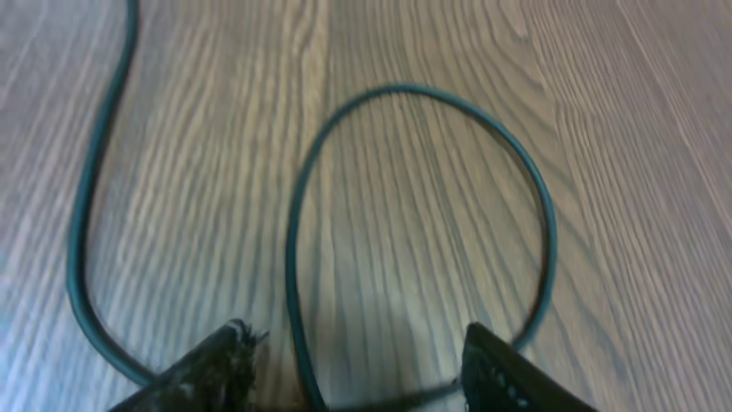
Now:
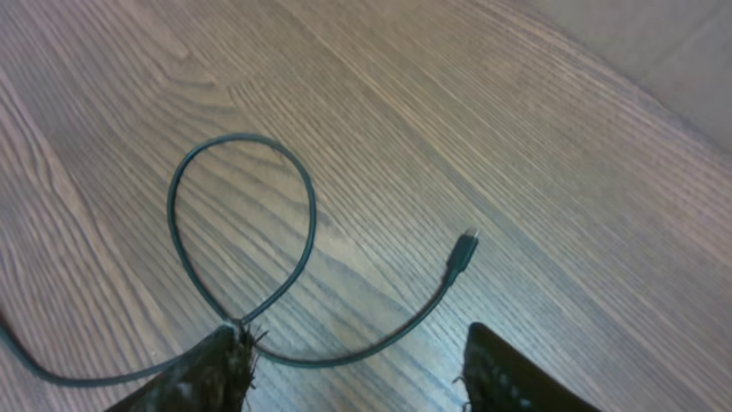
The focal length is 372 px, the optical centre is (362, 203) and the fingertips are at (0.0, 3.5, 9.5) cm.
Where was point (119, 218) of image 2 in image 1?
[355, 152]
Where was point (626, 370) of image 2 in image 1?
out of view
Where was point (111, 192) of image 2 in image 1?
[363, 114]
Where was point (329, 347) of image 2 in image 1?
out of view
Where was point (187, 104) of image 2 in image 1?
[500, 83]
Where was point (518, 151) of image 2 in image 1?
out of view
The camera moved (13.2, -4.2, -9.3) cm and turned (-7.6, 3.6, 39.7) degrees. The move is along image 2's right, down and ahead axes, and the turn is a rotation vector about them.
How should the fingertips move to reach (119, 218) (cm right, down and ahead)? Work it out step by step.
Match in image 1: (355, 152)
Lens distortion: small
Corrected for the turn = (355, 152) rotated by (7.6, -3.6, -39.7) degrees = (284, 129)
Shift in x = 284 − 119 = 165 px
Pixels from centre = 284 − 362 = -78 px
Depth = (focal length × move right − pixels from centre × move ahead) / shift = (372 × 13.2 − (-78) × (-9.3)) / 165 = (4910.4 − 725.4) / 165 = 4185 / 165 = 25.4 cm
Right of the camera ≈ -16.8 cm
Down from the camera ≈ 1.0 cm
From the fingertips = (right, down, depth) − fingertips = (-16.8, 1.0, 25.4) − (0.0, 3.5, 9.5) = (-16.8, -2.5, 15.9) cm
Between the fingers? no
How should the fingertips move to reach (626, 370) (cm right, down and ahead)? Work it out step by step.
Match in image 1: out of view, so can't triangulate
Depth ≈ 21.9 cm
Right of the camera ≈ 15.7 cm
Down from the camera ≈ 9.9 cm
From the fingertips = (right, down, depth) − fingertips = (15.7, 9.9, 21.9) − (0.0, 3.5, 9.5) = (15.7, 6.4, 12.4) cm
Between the fingers? no
